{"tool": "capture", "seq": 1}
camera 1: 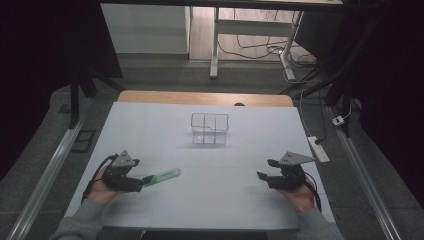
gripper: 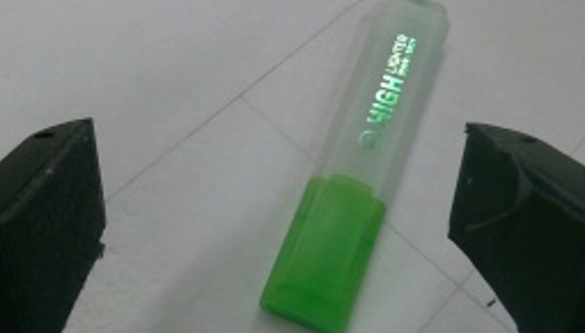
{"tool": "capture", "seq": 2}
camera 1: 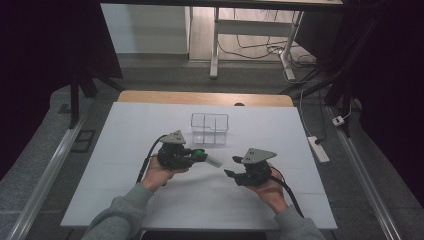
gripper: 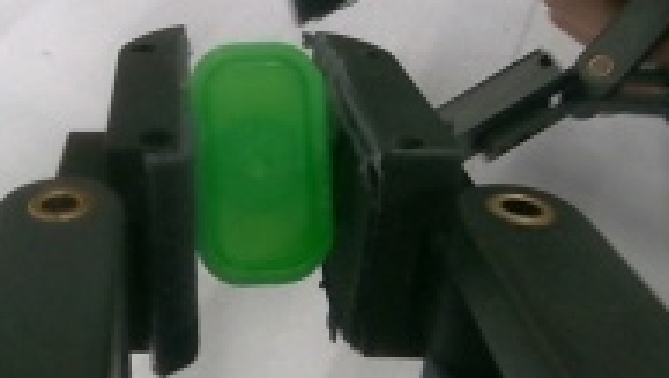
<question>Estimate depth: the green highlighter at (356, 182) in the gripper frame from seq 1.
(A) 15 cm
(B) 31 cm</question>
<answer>A</answer>
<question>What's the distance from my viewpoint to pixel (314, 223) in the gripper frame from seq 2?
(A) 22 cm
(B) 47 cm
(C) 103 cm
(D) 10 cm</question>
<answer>D</answer>
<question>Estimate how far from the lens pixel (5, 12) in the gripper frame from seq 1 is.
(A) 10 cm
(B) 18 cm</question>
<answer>B</answer>
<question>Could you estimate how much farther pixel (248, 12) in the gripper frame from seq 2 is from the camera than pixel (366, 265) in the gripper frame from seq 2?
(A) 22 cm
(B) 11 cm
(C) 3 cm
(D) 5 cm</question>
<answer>A</answer>
